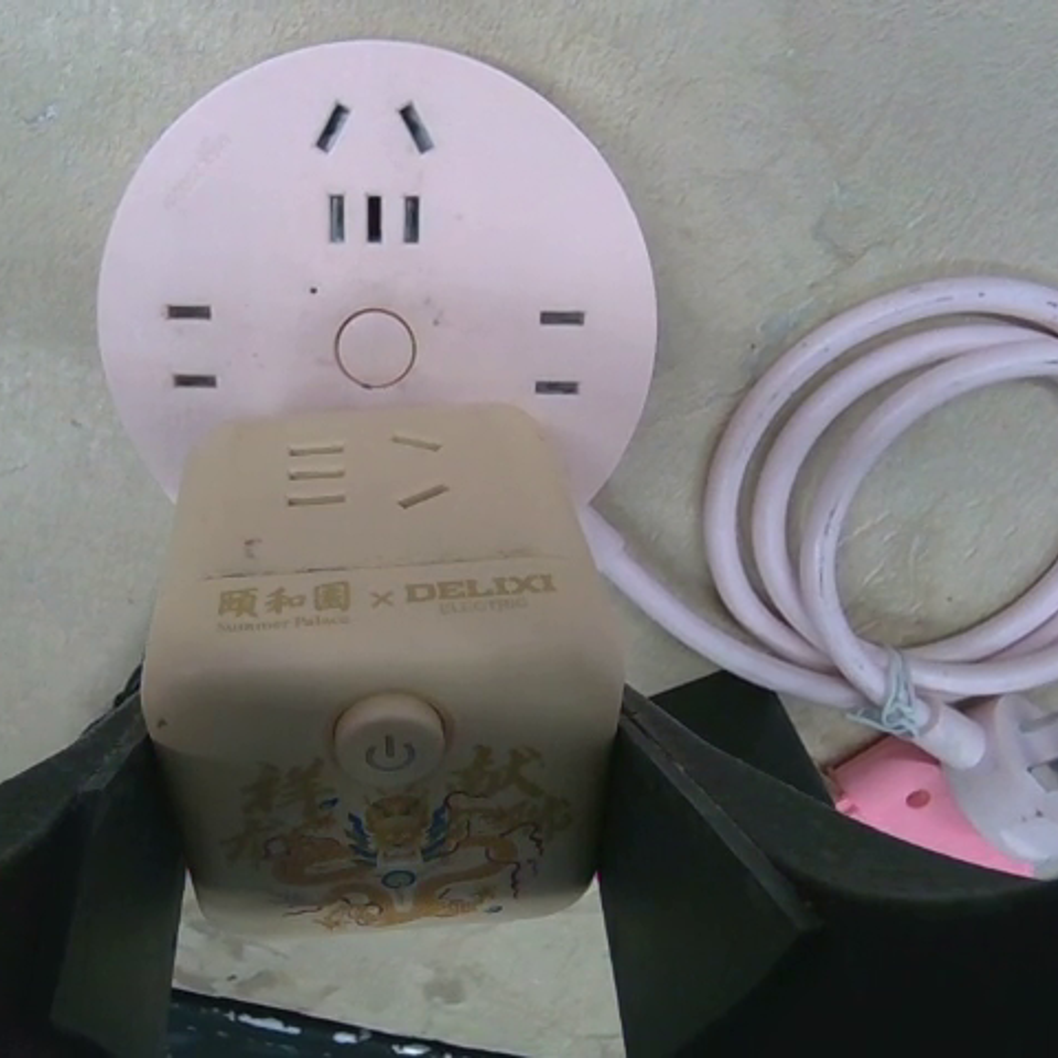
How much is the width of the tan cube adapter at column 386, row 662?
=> Just about 2.1 inches.
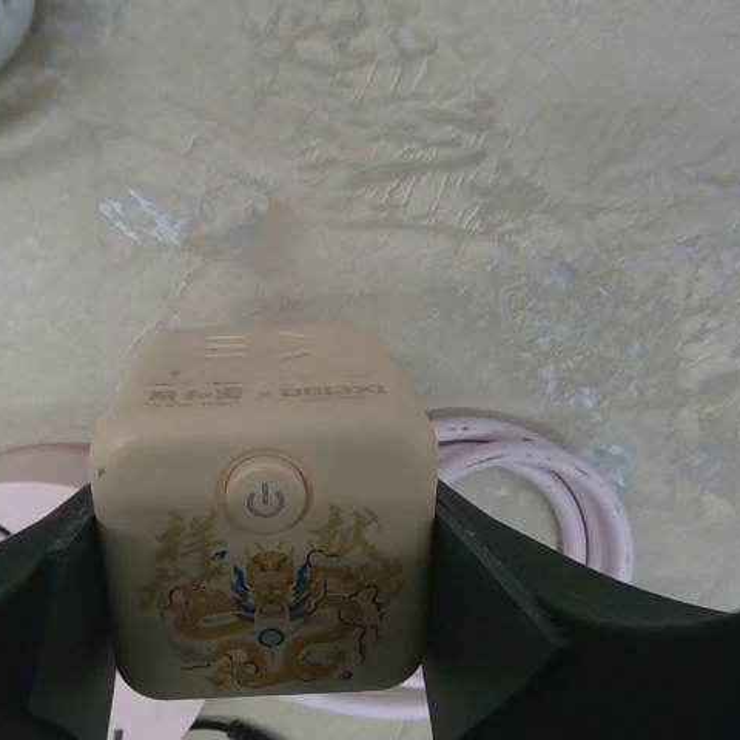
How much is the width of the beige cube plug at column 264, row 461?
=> Just about 2.1 inches.
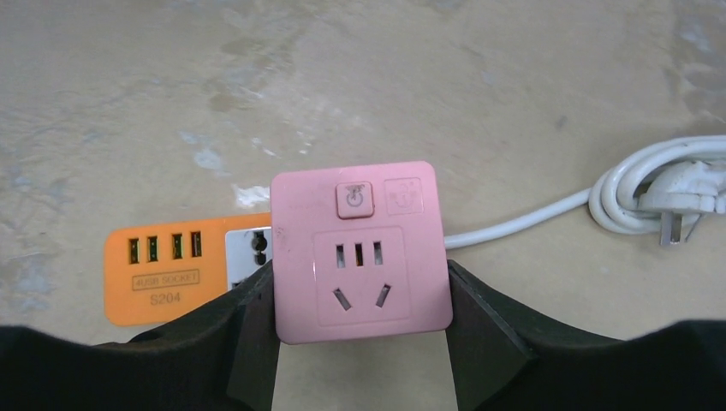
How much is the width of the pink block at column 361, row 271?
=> Just about 2.2 inches.
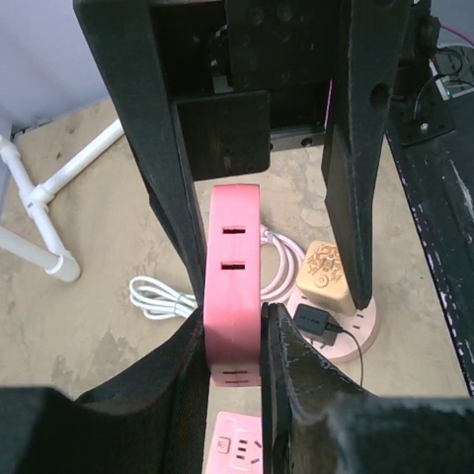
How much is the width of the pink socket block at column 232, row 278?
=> Just about 0.6 inches.
